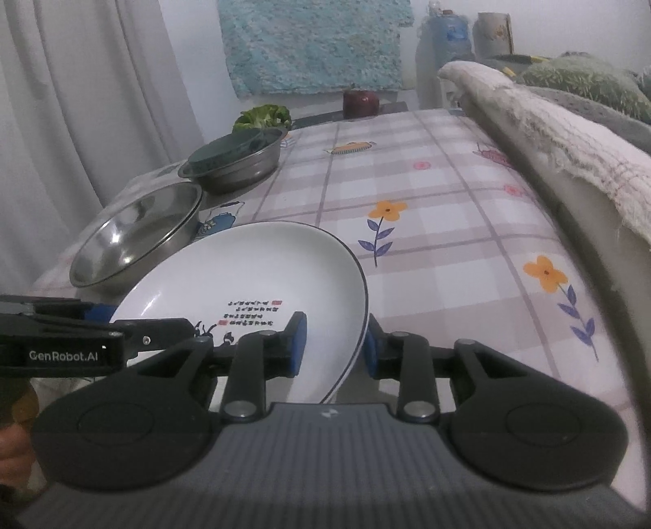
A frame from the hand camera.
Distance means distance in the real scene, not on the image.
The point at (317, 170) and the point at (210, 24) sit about 212.9 cm from each other.
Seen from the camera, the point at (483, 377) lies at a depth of 6.4 cm.
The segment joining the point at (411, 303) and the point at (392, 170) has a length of 19.7 cm.
